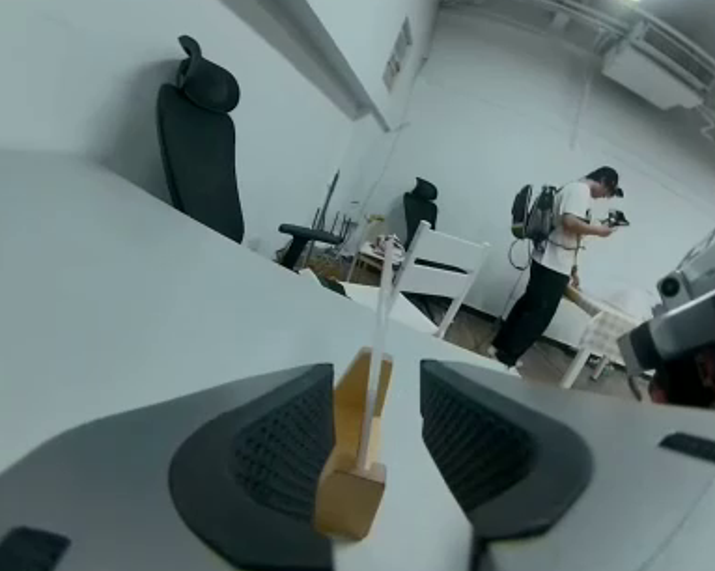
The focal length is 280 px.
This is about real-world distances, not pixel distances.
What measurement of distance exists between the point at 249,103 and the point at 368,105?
113.1 centimetres

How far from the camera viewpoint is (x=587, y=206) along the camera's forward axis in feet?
4.842

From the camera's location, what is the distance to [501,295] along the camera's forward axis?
8.500 feet

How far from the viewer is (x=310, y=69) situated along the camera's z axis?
115.7 cm

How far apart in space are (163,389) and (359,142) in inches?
89.80

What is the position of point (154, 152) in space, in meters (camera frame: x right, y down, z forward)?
(-0.636, -0.383, 0.708)

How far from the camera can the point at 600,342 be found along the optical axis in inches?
49.25

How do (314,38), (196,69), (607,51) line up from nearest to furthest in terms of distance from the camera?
1. (196,69)
2. (314,38)
3. (607,51)

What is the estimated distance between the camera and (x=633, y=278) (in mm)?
2200

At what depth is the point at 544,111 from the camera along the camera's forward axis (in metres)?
1.995

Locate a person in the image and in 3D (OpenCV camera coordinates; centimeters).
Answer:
(553, 258), at (129.0, -14.3, 161.1)

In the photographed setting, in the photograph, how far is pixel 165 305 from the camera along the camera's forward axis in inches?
9.71

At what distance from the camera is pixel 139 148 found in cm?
65.5

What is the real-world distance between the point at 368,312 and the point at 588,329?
150.6 cm

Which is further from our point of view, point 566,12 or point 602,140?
point 602,140

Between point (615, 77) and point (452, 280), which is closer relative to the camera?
point (452, 280)

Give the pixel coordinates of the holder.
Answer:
(348, 482)

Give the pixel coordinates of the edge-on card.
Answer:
(381, 305)

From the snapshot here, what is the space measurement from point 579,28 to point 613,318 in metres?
2.775

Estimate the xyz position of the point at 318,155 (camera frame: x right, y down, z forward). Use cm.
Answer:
(-26.3, -82.2, 167.3)
